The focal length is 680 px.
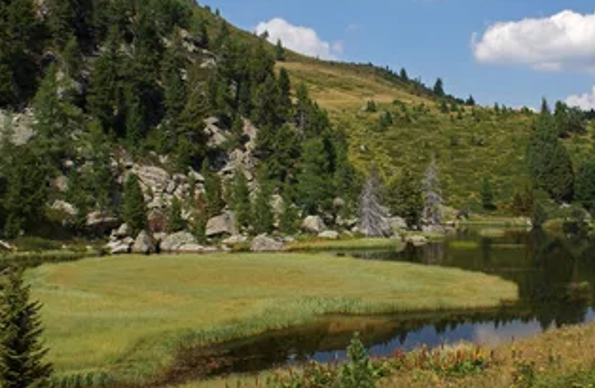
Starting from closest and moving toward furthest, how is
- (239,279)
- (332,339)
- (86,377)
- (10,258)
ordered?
1. (86,377)
2. (332,339)
3. (239,279)
4. (10,258)

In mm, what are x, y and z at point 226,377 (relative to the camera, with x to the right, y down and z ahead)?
(-3465, 9355, 36876)

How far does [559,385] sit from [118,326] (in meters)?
31.9

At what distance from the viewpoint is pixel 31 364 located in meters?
25.9

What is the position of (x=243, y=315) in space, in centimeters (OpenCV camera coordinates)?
(-368, 866, 5124)

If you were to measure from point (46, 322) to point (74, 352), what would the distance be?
21.5ft

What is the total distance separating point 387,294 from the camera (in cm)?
5972

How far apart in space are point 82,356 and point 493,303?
3237 cm

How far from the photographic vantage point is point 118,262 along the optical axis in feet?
252

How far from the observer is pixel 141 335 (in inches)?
1753

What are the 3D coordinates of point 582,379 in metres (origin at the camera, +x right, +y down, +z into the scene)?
(9.18, 6.01, 21.47)

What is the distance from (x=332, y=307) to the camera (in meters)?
55.3

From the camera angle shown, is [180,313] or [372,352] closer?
[372,352]

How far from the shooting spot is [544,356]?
2828 cm

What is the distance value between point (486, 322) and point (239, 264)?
31252 millimetres

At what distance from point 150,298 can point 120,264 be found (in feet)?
64.1

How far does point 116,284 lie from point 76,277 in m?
5.76

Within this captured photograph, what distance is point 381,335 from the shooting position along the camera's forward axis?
46.8 metres

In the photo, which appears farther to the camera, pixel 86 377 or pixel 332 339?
pixel 332 339

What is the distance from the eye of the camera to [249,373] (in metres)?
37.6

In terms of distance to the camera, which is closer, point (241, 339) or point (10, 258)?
point (241, 339)

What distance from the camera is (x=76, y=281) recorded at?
2519 inches

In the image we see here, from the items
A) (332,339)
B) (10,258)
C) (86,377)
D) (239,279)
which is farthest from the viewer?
(10,258)
